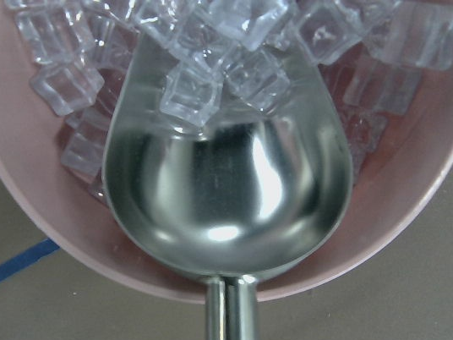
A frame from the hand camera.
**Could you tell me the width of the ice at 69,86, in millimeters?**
28

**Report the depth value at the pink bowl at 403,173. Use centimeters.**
17.4

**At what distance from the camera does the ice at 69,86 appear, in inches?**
7.5

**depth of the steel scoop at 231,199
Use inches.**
6.3

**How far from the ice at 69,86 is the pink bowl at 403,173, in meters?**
0.162

